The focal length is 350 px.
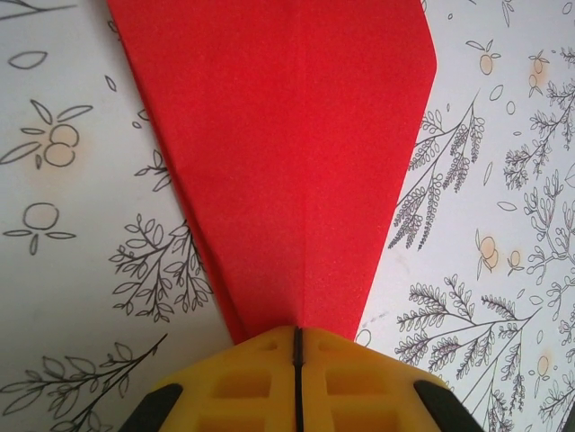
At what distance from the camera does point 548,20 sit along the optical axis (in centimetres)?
16.4

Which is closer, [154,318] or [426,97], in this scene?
[154,318]

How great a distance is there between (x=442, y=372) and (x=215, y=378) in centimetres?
9.5

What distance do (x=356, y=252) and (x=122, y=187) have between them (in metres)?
0.07

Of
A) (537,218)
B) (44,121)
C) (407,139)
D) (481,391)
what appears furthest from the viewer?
(537,218)

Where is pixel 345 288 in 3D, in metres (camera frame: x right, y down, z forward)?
(0.016, 0.021, 0.102)

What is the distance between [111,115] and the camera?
0.07 meters

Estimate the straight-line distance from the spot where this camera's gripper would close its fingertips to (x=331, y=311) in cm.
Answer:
1.4

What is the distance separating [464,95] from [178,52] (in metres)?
0.11

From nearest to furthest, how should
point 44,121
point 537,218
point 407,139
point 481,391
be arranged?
1. point 44,121
2. point 407,139
3. point 481,391
4. point 537,218

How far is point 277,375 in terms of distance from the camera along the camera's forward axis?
66 mm

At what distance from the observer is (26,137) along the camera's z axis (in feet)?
0.22

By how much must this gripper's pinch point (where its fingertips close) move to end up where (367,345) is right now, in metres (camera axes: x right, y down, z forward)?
(0.022, 0.006, 0.016)

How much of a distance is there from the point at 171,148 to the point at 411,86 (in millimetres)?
80

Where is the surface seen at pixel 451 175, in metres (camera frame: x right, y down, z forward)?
(0.060, -0.015, 0.129)

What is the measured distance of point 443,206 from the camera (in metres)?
0.13

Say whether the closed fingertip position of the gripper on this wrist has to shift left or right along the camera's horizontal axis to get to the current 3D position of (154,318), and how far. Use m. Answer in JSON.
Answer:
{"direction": "left", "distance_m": 0.033}

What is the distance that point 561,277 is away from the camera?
0.552ft

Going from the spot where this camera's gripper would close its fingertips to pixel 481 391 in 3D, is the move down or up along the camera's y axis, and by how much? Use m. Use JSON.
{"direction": "down", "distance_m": 0.035}

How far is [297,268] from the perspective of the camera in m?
0.09

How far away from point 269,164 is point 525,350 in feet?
0.47

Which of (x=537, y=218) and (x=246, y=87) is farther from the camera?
(x=537, y=218)

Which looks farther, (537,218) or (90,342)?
(537,218)

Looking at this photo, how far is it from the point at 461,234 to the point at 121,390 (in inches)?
4.72

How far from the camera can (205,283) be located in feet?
0.28

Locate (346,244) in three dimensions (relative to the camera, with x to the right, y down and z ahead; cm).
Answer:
(1.6, 0.8, 10.2)

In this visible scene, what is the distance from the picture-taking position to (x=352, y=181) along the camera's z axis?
10.3cm
